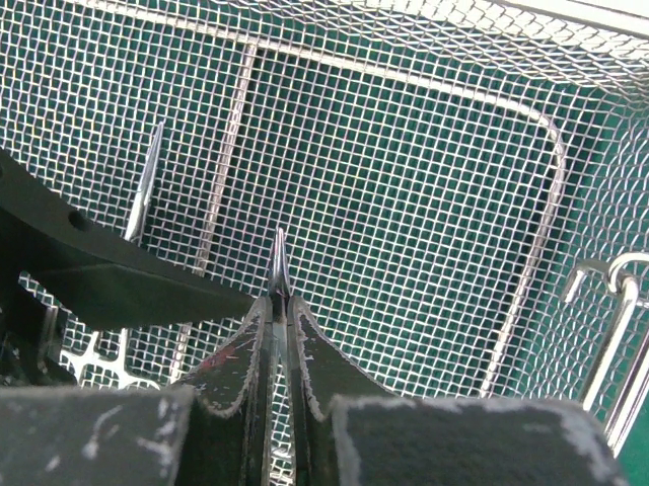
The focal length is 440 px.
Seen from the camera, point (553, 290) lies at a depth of 0.21 m.
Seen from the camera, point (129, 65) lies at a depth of 0.21 m.
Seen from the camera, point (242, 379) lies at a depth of 0.08 m.
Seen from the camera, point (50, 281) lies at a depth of 0.15 m.
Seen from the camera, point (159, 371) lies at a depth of 0.23 m.
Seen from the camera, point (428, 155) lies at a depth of 0.21 m.
